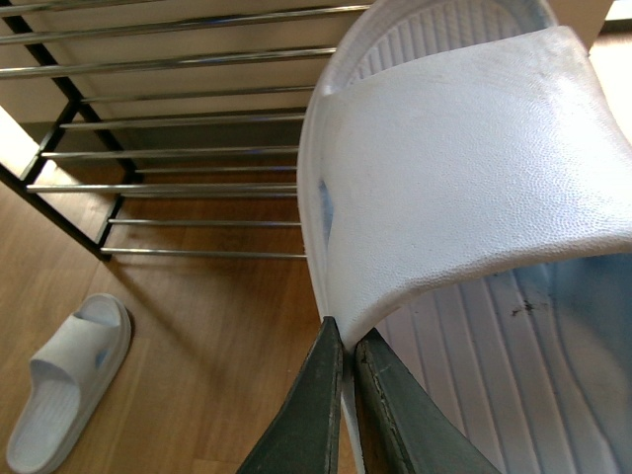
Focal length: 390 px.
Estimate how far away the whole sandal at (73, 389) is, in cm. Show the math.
True span ≈ 11.3 cm
Opposite edges: (30, 364), (98, 404)
Span in pixels = √((98 − 30)² + (404 − 364)²) = 79 px
Distance = focal length × true span / span in pixels = 390 × 11.3 / 79 = 55.8 cm
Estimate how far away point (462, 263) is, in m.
0.073
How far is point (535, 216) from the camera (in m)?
0.072
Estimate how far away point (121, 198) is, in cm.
73.8
